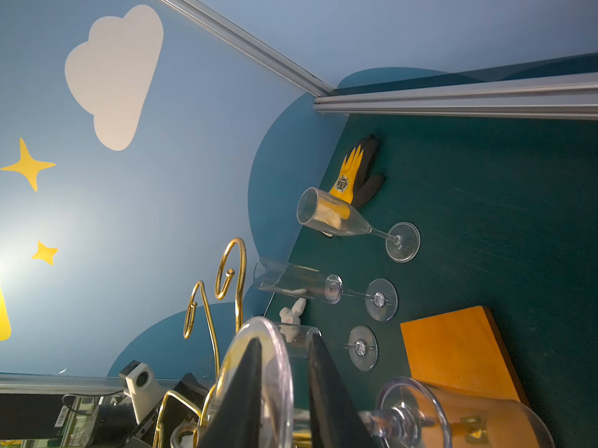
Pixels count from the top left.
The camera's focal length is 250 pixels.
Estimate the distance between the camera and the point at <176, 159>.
The estimated depth of the point at <176, 159> from the camera is 0.638 m.

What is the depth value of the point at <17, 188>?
Judging by eye, the point at <17, 188> is 0.530 m from the camera.

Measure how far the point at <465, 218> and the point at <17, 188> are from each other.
The actual distance between the point at <465, 218> and the point at <17, 188> is close to 0.914 m.

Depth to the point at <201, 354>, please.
The estimated depth of the point at <201, 354> from the camera is 0.890 m.

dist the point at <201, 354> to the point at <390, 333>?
distance from the point at <201, 354> to the point at <390, 333> is roughly 0.711 m

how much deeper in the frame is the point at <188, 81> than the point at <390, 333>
The range offset of the point at <188, 81> beyond the point at <390, 333> is 0.137 m.

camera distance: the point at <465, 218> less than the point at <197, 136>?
yes

